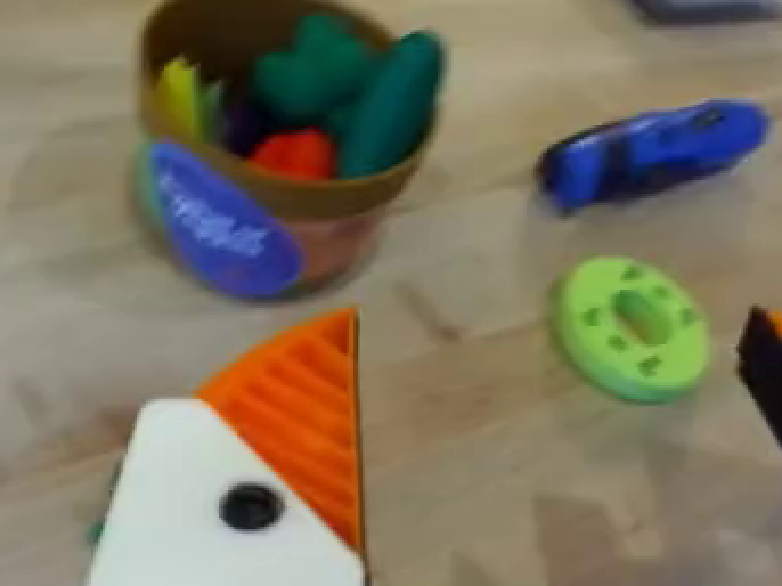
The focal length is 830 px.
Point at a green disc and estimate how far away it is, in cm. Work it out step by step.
Location: (630, 324)
Opposite edges: (572, 271), (689, 389)
Apparent size = sqrt((689 - 572)^2 + (389 - 271)^2) = 166 px
Real size: about 8.9 cm
Depth = focal length * real size / apparent size = 830 * 8.9 / 166 = 44.5 cm
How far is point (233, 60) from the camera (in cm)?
42.9
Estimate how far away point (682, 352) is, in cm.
45.7
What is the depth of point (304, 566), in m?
0.103
